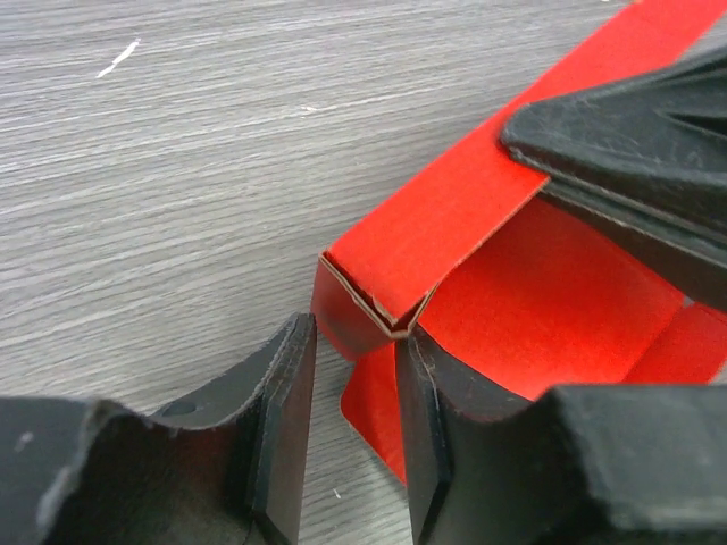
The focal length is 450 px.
1. Depth comparison between the point at <649, 279> and the point at <398, 227>: which is farther? Answer in a sentence.
Of the point at <649, 279> and the point at <398, 227>, the camera is farther from the point at <649, 279>.
2. Depth comparison between the point at <277, 210> and the point at <135, 374>: which is farther? Answer in a sentence.
Of the point at <277, 210> and the point at <135, 374>, the camera is farther from the point at <277, 210>.
3. Estimate the camera's range to the point at <74, 241>. [centimeters] Answer in a sentence.
The photo places the point at <74, 241> at a depth of 16.8cm.
4. What's the camera's distance to the point at <93, 393>? [centimeters] Answer in a sentence.
The point at <93, 393> lies at roughly 15.6cm from the camera.
